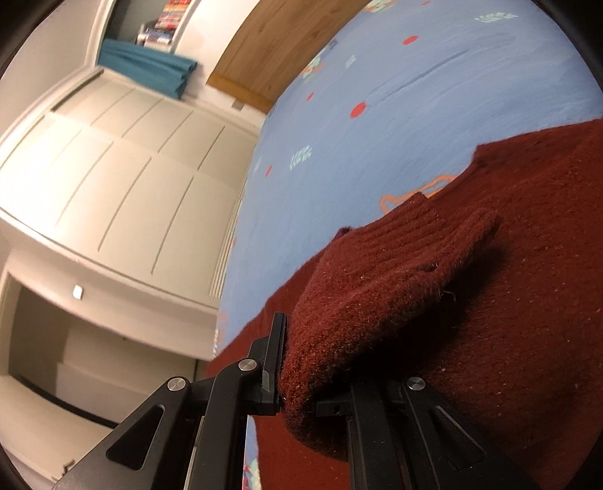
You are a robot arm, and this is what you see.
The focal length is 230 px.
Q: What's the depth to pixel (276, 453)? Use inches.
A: The camera is 8.4 in from pixel (276, 453).
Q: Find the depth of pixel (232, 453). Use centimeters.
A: 3.8 cm or so.
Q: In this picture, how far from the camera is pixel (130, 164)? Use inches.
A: Looks like 39.5 in.
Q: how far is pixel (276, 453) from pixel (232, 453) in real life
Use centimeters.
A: About 26.4 cm, straight-line.
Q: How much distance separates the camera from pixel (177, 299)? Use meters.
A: Close to 0.979 m.
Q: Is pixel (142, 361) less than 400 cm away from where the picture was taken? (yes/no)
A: Yes.
